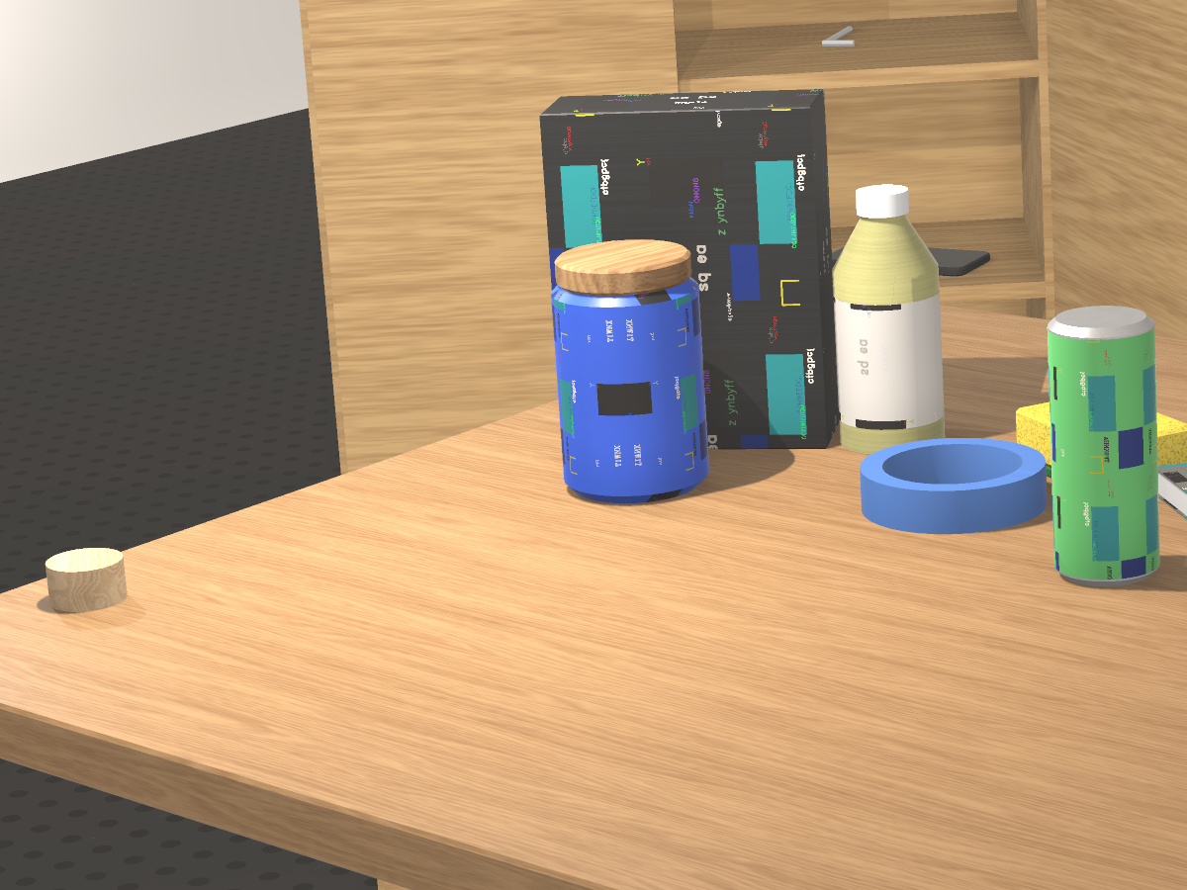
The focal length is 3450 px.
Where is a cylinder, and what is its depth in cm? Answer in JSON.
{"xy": [86, 579], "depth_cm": 179.5}
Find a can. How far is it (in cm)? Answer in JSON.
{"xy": [1104, 445], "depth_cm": 170.7}
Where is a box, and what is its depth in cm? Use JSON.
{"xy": [734, 231], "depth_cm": 197.4}
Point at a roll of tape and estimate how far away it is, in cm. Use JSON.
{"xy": [953, 486], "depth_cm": 183.2}
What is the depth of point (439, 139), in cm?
313.5
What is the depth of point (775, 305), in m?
1.982
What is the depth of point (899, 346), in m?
1.963
